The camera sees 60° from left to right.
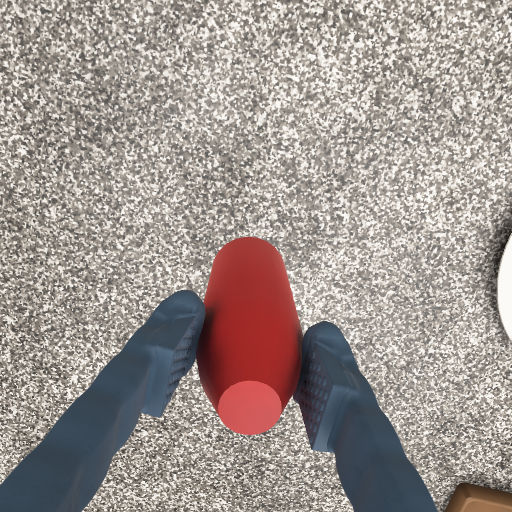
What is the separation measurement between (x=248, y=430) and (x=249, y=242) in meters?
0.122

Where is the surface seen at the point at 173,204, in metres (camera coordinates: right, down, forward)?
(-0.076, -0.047, 0.405)

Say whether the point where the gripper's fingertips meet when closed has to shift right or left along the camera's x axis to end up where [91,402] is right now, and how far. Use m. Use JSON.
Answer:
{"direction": "left", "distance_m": 0.036}

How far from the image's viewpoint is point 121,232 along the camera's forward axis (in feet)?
1.355

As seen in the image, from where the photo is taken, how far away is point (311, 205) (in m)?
0.404

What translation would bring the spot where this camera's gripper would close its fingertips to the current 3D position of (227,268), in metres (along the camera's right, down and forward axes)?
(-0.011, -0.029, 0.035)

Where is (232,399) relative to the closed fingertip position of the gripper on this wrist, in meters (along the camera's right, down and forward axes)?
(-0.005, 0.010, -0.037)

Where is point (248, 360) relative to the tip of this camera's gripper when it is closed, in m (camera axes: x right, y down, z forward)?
(0.000, -0.001, -0.032)

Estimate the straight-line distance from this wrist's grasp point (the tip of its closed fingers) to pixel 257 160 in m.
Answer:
0.250

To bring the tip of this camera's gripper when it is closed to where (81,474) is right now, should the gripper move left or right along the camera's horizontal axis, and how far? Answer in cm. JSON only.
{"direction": "left", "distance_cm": 3.4}

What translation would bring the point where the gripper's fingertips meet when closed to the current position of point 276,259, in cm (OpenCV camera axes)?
(1.4, -3.3, 6.0)

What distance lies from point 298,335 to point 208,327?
0.034 metres

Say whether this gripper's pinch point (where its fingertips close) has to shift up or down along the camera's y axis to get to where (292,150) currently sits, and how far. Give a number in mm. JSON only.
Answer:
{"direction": "up", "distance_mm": 129}

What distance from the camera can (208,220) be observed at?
40.9 cm

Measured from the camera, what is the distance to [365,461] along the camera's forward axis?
11.6cm

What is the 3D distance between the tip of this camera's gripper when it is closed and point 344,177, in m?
0.260

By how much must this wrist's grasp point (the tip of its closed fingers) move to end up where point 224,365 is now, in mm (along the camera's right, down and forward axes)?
(-7, 1, -31)

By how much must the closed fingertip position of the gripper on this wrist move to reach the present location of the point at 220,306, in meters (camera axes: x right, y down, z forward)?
(-0.011, -0.016, -0.005)

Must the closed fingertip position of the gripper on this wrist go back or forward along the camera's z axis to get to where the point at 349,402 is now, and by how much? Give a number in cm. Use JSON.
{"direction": "back", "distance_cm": 3.9}

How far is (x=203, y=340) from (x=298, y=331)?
0.037m
